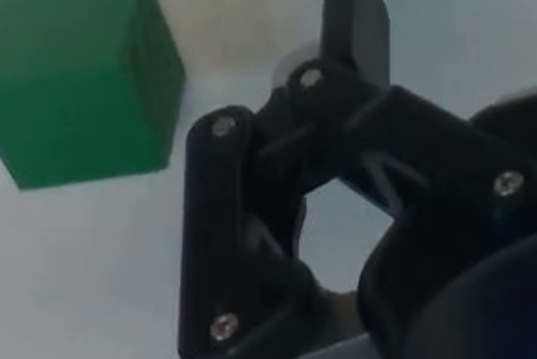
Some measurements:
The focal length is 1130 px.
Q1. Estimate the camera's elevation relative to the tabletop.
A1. 30.7 centimetres

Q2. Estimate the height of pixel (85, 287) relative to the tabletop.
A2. 0.0 centimetres

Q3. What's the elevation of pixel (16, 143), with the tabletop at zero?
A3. 5.0 centimetres

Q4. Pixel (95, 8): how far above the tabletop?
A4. 2.1 centimetres

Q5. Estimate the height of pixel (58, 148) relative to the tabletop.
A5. 5.0 centimetres

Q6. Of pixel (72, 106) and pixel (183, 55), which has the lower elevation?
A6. Pixel (183, 55)

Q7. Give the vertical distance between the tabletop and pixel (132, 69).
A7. 4.3 centimetres

